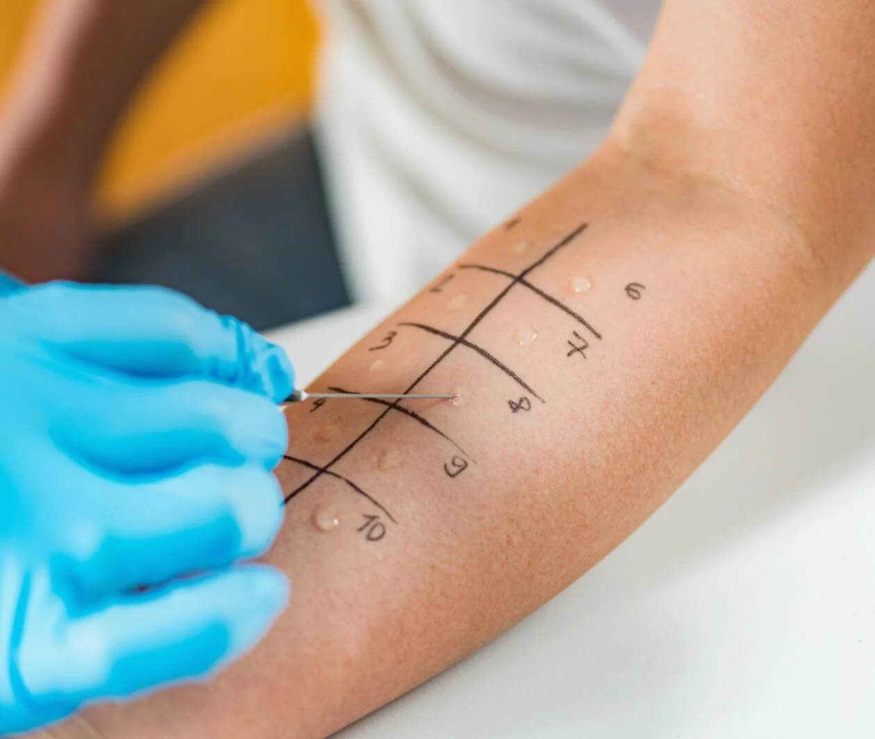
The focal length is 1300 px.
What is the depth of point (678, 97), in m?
0.302
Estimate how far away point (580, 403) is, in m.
0.274
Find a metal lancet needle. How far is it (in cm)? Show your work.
Position in the image: (364, 395)
Edges: (283, 400), (457, 396)
Size in the image = √((457 − 283)² + (400 − 396)²) = 174 px
Actual size ≈ 3.6 cm
Distance = focal length × actual size / size in the image = 1300 × 3.6 / 174 = 26.9 cm
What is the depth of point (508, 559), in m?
0.265
